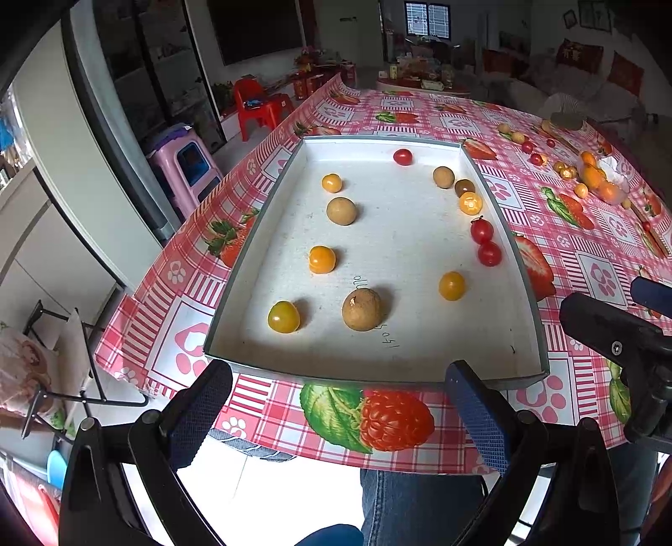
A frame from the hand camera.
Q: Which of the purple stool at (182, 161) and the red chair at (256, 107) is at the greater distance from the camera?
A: red chair
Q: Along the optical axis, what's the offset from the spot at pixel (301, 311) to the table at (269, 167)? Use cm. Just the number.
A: 10.3
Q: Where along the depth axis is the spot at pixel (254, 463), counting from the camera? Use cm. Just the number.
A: 62.5
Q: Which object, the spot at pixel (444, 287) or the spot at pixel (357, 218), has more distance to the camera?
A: spot at pixel (357, 218)
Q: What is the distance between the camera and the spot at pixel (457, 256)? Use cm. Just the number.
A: 20.2
